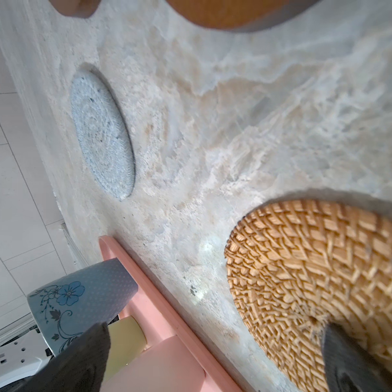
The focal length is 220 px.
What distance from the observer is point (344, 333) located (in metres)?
0.08

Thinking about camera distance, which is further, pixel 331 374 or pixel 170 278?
pixel 170 278

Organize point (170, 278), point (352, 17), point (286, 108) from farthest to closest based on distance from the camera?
1. point (170, 278)
2. point (286, 108)
3. point (352, 17)

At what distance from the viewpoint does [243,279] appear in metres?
0.12

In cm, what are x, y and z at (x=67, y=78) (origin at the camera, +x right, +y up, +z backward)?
(-12.4, 10.6, -23.2)

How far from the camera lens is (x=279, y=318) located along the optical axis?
0.11 m

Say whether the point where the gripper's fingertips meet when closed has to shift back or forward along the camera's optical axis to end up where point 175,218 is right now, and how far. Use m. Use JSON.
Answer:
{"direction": "forward", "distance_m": 0.073}

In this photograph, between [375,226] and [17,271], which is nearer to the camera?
[375,226]

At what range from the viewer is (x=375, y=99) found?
0.06 meters

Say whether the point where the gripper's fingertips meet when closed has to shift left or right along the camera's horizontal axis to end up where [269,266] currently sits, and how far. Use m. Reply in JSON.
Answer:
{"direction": "right", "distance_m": 0.031}

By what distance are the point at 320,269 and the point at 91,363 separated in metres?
0.09

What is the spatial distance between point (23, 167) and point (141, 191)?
0.56 metres

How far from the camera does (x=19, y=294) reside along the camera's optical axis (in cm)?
72.3

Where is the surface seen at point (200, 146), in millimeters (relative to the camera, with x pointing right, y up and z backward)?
(2, 24, -118)

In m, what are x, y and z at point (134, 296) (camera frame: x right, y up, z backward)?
(-0.093, -0.144, -0.336)

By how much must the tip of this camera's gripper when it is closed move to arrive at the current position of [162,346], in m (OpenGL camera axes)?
(-0.040, -0.096, -0.140)

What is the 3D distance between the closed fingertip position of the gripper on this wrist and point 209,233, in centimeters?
5.7

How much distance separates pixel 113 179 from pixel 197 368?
199 millimetres

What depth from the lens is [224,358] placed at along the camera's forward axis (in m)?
0.18

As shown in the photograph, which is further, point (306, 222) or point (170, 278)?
point (170, 278)

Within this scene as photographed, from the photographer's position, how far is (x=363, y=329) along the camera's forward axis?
0.08 m

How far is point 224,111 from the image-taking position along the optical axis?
10.0 centimetres

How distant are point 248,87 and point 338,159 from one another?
42 mm

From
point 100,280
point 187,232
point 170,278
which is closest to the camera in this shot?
point 187,232

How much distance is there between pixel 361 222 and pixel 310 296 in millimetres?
40

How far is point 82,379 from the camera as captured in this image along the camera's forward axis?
0.07 metres

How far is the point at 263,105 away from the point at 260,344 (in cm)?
12.5
